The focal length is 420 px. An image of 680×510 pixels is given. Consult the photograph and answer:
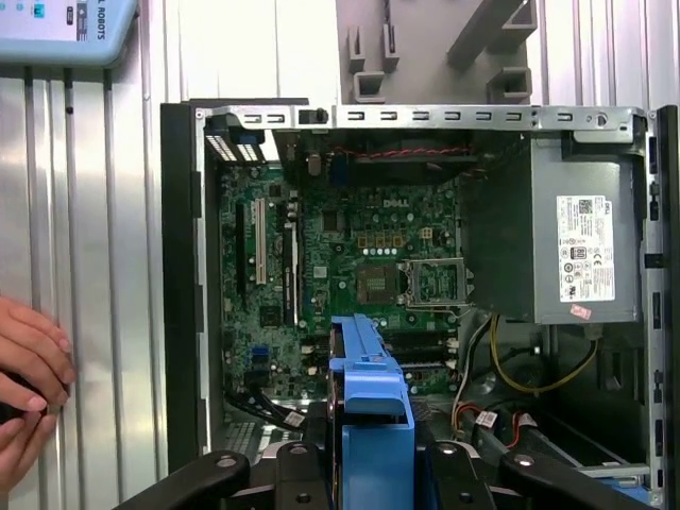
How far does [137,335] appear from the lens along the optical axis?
0.45 meters

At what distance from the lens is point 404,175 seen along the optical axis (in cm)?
35.1

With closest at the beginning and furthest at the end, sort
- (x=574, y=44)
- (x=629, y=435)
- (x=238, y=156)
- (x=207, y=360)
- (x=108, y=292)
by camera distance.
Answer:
(x=207, y=360), (x=629, y=435), (x=238, y=156), (x=108, y=292), (x=574, y=44)

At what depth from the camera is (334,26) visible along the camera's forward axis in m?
0.46

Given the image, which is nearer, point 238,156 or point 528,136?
point 528,136

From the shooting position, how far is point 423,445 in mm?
126

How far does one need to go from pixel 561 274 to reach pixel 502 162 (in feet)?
0.35

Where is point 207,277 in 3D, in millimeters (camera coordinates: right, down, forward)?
(-91, 13, 296)

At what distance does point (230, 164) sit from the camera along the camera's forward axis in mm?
425

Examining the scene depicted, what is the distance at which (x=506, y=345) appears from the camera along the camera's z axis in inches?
18.06

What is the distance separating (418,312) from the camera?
44.3 cm

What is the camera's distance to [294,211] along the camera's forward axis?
0.38 metres

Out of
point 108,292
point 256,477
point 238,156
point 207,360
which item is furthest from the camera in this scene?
point 108,292

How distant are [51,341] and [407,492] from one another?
430 millimetres

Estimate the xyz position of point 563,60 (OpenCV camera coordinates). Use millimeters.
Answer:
(257, -227, 475)

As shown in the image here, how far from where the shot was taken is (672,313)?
30.0 centimetres

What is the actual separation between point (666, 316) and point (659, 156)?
11.5 centimetres

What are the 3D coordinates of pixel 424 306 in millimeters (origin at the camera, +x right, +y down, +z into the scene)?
(90, 48, 439)

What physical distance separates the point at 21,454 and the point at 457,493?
46.2cm

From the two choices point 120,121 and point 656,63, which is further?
point 656,63

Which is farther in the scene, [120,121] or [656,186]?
[120,121]

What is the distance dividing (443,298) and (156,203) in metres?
0.32

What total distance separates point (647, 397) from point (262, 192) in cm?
37.0
